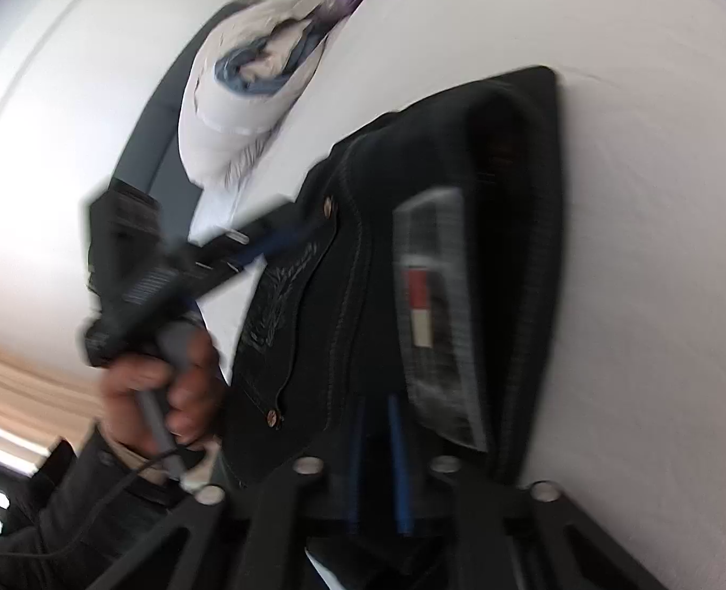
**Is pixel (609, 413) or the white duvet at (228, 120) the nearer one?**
pixel (609, 413)

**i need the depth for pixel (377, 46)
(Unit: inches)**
approx. 15.9 inches

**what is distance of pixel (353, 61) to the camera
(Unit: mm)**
approx. 474 millimeters

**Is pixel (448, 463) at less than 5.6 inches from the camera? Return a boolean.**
true

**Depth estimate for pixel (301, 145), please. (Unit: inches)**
approx. 21.3 inches

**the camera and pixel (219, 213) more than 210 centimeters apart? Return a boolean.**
false

